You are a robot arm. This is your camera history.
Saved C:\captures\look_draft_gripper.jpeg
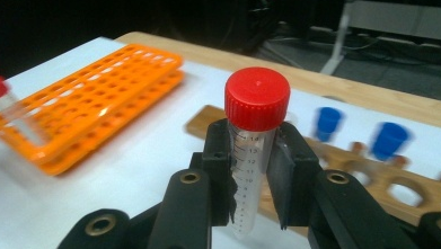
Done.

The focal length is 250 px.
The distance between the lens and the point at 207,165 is 3in.
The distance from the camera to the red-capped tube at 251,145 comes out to 3in.
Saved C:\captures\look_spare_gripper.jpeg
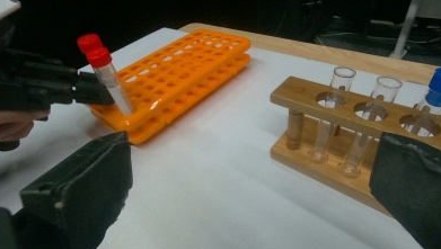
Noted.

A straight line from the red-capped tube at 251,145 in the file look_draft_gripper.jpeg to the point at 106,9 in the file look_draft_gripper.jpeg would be 59in long.
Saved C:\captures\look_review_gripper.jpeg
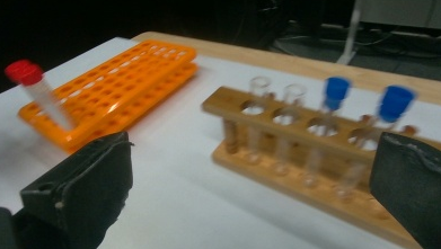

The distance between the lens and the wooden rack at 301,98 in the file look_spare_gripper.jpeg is 8in.
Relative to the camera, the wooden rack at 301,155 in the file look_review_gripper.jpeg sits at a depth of 10in.
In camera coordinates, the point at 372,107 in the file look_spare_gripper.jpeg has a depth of 7in.
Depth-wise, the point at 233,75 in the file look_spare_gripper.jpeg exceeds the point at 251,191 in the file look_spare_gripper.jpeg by 7in.
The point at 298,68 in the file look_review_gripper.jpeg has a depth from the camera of 18in.
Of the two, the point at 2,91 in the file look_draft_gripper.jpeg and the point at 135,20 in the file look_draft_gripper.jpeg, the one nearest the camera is the point at 2,91 in the file look_draft_gripper.jpeg.
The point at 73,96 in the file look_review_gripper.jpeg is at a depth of 13in.
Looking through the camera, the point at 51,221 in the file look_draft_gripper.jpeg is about 10in away.
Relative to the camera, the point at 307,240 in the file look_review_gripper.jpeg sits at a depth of 8in.
